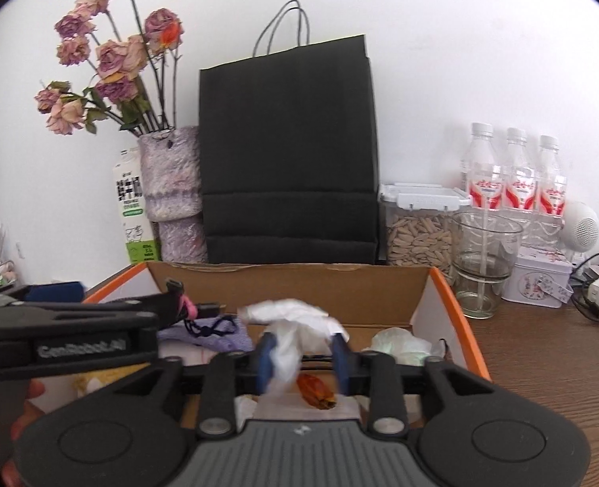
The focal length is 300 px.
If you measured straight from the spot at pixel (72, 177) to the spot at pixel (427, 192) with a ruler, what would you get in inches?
35.7 inches
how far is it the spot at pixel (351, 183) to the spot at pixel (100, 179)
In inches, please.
25.9 inches
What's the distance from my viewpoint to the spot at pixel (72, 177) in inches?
26.4 inches
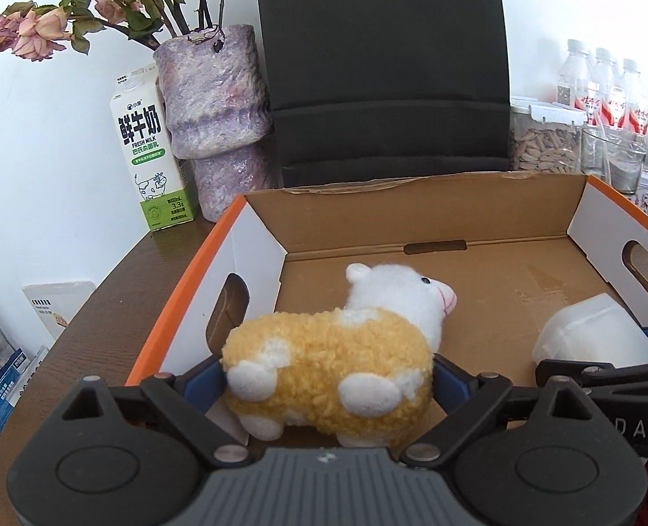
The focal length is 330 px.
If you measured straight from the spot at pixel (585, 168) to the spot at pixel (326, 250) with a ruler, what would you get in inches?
12.7 inches
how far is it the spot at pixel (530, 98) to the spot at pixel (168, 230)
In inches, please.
21.3 inches
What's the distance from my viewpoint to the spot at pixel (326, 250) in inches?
11.4 inches
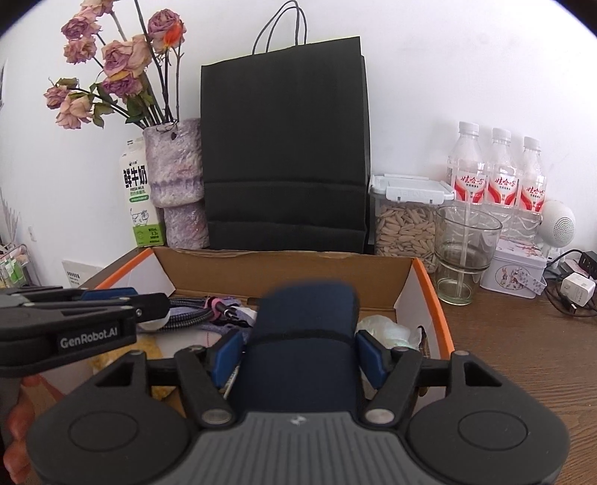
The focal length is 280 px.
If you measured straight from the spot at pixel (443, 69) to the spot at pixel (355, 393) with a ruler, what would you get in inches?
18.6 inches
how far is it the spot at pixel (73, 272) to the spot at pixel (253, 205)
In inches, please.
40.4 inches
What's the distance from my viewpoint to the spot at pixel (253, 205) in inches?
15.9 inches
